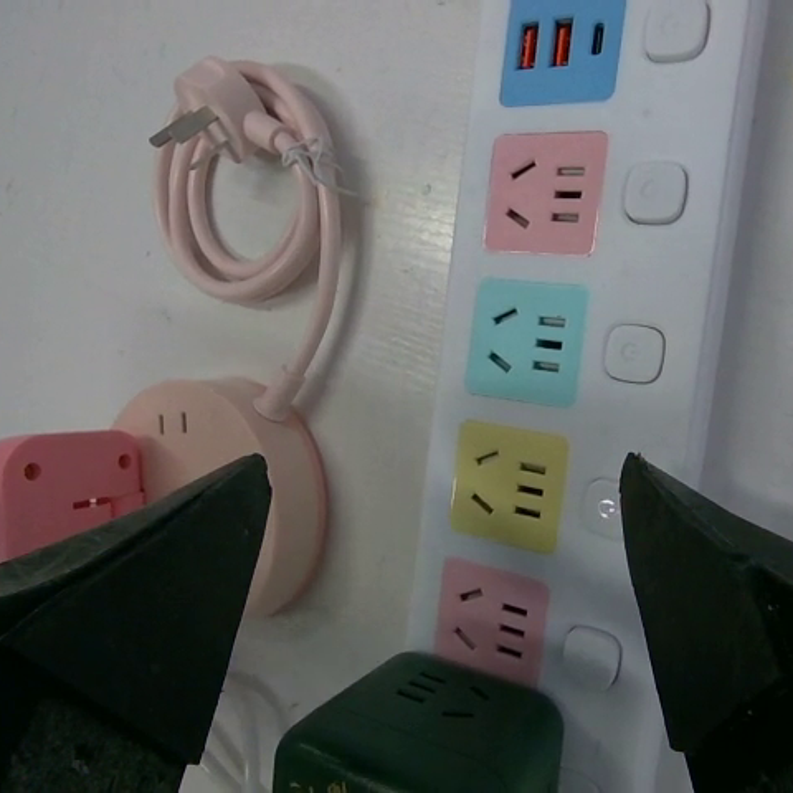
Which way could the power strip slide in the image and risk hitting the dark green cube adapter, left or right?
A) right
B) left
B)
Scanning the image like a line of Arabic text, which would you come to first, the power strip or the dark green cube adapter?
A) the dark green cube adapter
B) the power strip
B)
